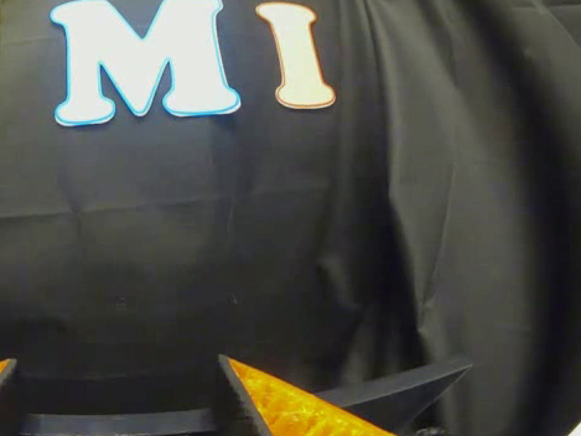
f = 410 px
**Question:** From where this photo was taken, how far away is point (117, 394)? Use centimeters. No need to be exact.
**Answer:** 76

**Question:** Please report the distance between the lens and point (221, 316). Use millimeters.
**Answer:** 856

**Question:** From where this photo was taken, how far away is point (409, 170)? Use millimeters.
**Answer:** 858

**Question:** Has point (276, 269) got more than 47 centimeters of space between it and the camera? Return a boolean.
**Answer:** True

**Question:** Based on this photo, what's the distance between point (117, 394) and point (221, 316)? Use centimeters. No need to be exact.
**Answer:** 31

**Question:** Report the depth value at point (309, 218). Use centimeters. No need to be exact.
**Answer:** 93

